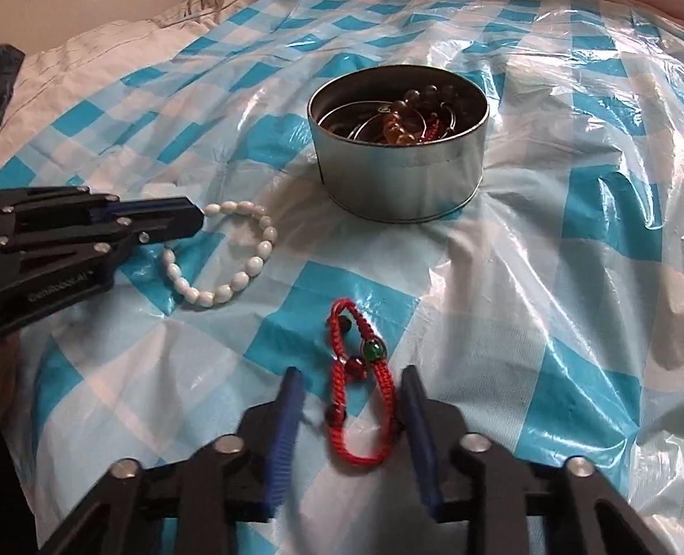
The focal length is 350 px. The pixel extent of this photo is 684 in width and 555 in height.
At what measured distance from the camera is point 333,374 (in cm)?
12.4

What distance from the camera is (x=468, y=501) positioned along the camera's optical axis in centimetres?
6.1

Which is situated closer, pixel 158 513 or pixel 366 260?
pixel 158 513

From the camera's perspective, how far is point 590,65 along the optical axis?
22.3cm

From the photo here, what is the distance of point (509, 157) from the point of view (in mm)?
184

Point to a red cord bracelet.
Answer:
(378,379)

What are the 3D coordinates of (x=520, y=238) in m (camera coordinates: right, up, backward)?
(0.084, 0.019, -0.150)

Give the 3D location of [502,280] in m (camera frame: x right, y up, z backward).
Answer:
(0.068, -0.001, -0.139)

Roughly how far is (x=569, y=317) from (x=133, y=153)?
374 mm

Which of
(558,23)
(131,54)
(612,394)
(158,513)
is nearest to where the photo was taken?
(158,513)

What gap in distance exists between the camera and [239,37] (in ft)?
1.437

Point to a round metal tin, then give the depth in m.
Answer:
(394, 184), 0.162 m

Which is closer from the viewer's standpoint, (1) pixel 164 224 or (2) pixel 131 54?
(1) pixel 164 224

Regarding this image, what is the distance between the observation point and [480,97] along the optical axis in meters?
0.163

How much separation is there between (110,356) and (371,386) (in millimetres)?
121

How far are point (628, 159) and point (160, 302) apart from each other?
26.9cm

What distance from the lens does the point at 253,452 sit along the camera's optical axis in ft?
0.251

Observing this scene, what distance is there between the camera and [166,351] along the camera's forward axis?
146 mm

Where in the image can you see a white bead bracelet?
(262, 251)

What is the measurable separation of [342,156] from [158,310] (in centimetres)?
12.1
